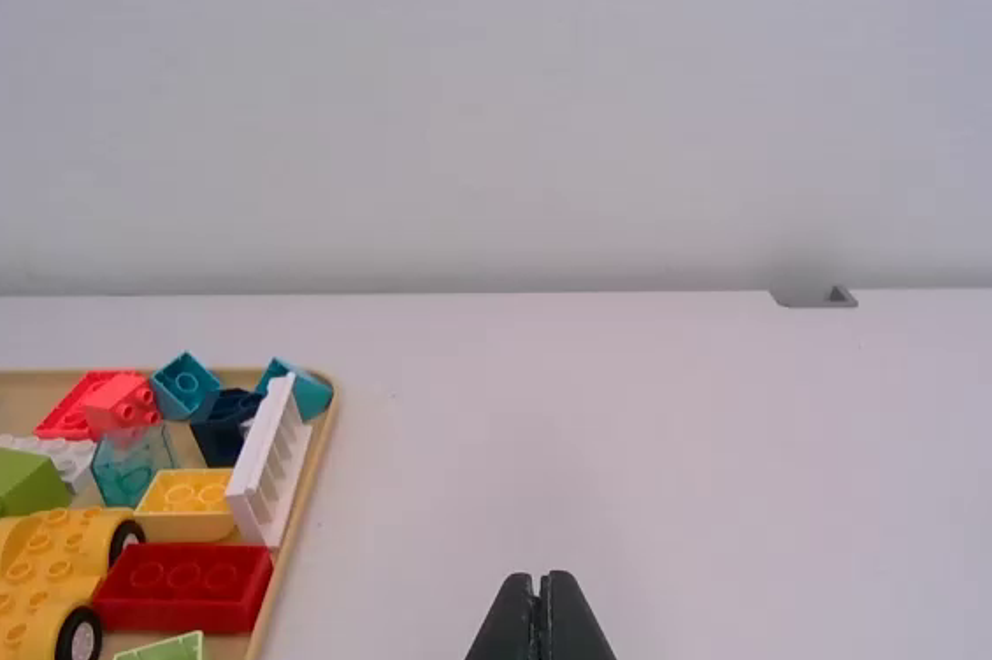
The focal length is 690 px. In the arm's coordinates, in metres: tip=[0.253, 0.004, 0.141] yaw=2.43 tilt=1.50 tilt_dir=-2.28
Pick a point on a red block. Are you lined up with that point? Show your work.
Red block: at (185, 587)
Where the gripper would land if it went straight down: below the picture
Error right in the picture: about -0.147 m
Error up in the picture: about 0.137 m
Picture right, in the arm's axes = (cos(yaw), sin(yaw)) = (cos(2.43), sin(2.43)) = (-0.757, 0.653)
Picture up, in the arm's axes = (-sin(yaw), cos(yaw)) = (-0.653, -0.757)
Move = error right * picture right + error up * picture up = -0.147 * (-0.757, 0.653) + 0.137 * (-0.653, -0.757) = (0.022, -0.200) m
Goal = tip + move = (0.253, 0.004) + (0.022, -0.200) = (0.275, -0.196) m
Length of the move = sqrt(0.022^2 + (-0.200)^2) = 0.201 m
Lined up (within 0.02 m)? 0.201 >= 0.02, so no
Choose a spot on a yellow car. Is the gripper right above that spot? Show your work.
Yellow car: at (25, 601)
Where the gripper would land if it went straight down: below the picture
Error right in the picture: about -0.211 m
Error up in the picture: about 0.128 m
Picture right, in the arm's axes = (cos(yaw), sin(yaw)) = (cos(2.43), sin(2.43)) = (-0.757, 0.653)
Picture up, in the arm's axes = (-sin(yaw), cos(yaw)) = (-0.653, -0.757)
Move = error right * picture right + error up * picture up = -0.211 * (-0.757, 0.653) + 0.128 * (-0.653, -0.757) = (0.076, -0.235) m
Goal = tip + move = (0.253, 0.004) + (0.076, -0.235) = (0.329, -0.231) m
Length of the move = sqrt(0.076^2 + (-0.235)^2) = 0.247 m
Lined up (within 0.02 m)? 0.247 >= 0.02, so no
